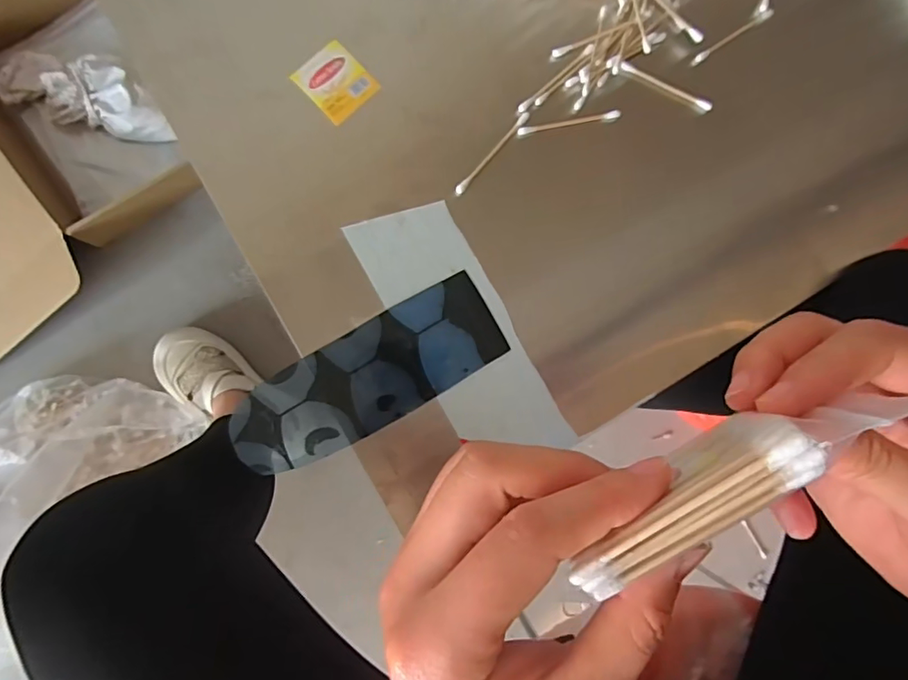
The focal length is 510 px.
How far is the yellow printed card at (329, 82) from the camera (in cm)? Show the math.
Opposite edges: (311, 57), (359, 108)
Real size ≈ 4.5 cm
Size in pixels = sqrt((359 - 311)^2 + (108 - 57)^2) = 70 px
Distance = focal length * real size / size in pixels = 510 * 4.5 / 70 = 32.8 cm
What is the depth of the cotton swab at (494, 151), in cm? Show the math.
Opposite edges: (528, 113), (454, 195)
Real size ≈ 7.2 cm
Size in pixels = sqrt((528 - 454)^2 + (195 - 113)^2) = 110 px
Distance = focal length * real size / size in pixels = 510 * 7.2 / 110 = 33.4 cm
